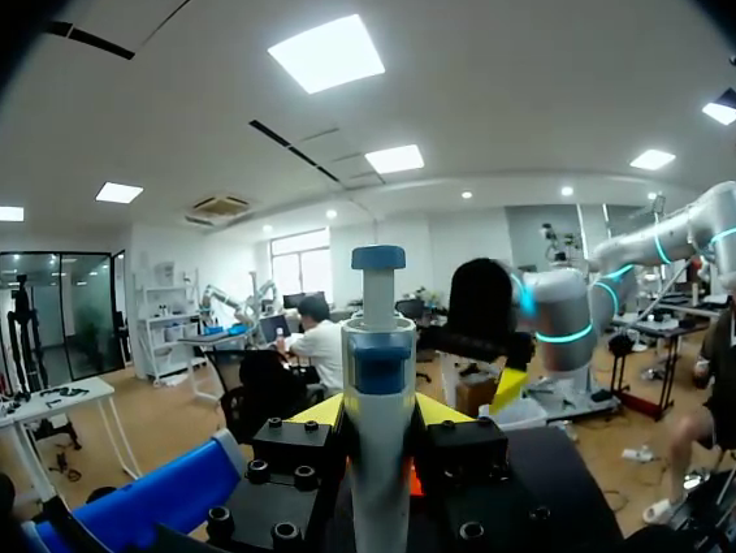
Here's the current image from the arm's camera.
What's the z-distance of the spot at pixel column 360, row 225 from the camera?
557.8 cm
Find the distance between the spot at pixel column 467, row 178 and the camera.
350.1 cm
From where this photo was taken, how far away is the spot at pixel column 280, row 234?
586.3 cm
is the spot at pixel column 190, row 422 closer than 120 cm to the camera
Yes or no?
no
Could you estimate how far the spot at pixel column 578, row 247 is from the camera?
189.7 cm
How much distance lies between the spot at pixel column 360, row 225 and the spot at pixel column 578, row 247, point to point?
424.4 cm
